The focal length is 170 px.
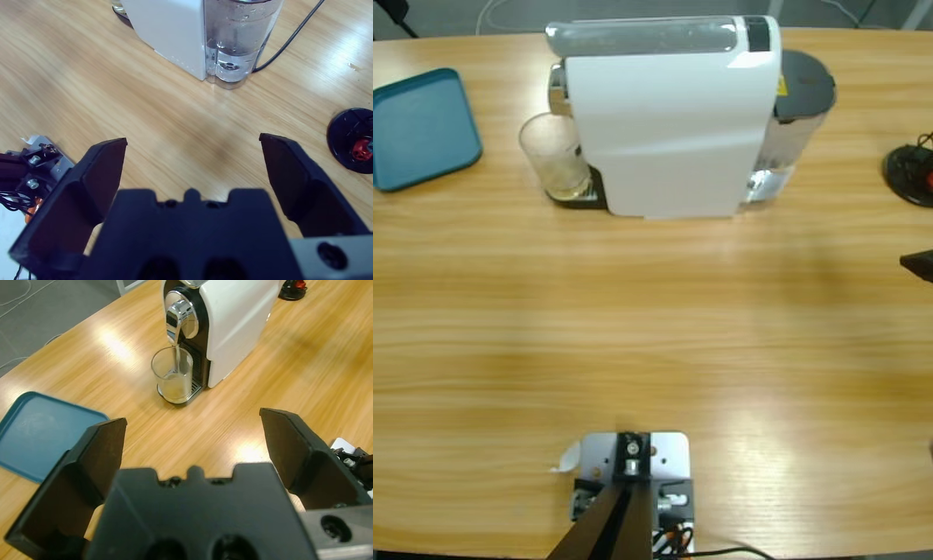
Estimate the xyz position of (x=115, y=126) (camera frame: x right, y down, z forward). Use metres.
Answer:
(-0.146, -0.042, 0.331)

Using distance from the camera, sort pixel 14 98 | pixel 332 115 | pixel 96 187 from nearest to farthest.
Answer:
1. pixel 96 187
2. pixel 332 115
3. pixel 14 98

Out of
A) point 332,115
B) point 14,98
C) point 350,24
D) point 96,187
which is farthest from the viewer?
point 14,98

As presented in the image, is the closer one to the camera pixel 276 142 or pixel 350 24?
pixel 276 142

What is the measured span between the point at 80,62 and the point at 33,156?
0.705 feet

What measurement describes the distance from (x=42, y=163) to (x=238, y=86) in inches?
14.66

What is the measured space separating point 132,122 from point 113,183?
0.250 metres

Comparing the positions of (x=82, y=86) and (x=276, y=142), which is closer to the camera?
(x=276, y=142)

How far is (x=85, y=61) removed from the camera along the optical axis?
368 mm

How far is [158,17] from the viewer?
25.1 centimetres

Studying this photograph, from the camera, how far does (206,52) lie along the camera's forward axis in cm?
25.8

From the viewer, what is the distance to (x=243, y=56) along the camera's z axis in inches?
9.43

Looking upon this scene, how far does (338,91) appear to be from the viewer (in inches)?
11.96

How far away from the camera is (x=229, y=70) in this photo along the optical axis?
273 millimetres

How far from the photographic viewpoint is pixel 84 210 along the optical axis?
3.14 inches

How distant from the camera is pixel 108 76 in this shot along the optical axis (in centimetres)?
35.5

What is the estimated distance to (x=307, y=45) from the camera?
32.7 cm

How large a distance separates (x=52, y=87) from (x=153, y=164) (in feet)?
0.925

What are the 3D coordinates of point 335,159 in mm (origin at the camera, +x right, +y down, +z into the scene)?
(238, 19, 283)

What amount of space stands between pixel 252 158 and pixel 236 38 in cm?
18.1

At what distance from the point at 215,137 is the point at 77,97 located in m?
0.292

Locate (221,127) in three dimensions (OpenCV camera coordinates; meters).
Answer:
(0.055, -0.036, 0.311)
